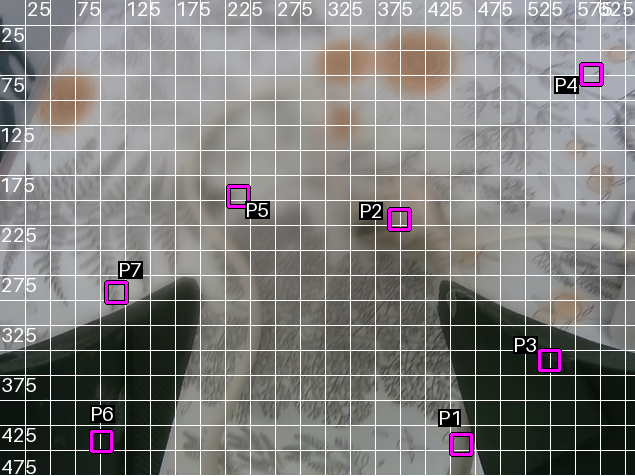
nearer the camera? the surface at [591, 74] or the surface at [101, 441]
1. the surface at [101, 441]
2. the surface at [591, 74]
1
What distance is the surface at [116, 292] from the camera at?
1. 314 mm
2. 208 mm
2
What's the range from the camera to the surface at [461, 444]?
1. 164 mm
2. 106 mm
1
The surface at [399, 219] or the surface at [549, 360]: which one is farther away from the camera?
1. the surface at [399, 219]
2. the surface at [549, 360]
1
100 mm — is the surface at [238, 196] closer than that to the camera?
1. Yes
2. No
2
